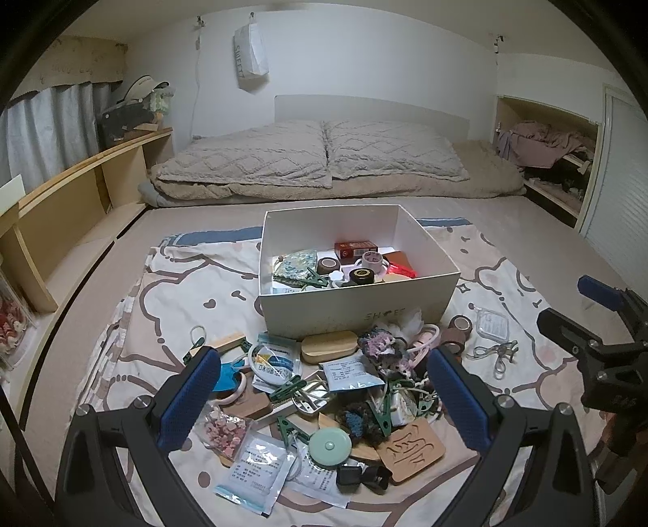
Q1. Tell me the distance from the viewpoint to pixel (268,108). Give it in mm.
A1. 1002 mm

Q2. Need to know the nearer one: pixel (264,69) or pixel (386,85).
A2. Pixel (264,69)

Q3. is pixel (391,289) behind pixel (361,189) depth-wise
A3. No

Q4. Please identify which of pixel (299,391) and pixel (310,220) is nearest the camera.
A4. Pixel (299,391)

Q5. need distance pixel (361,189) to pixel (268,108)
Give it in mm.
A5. 647 mm

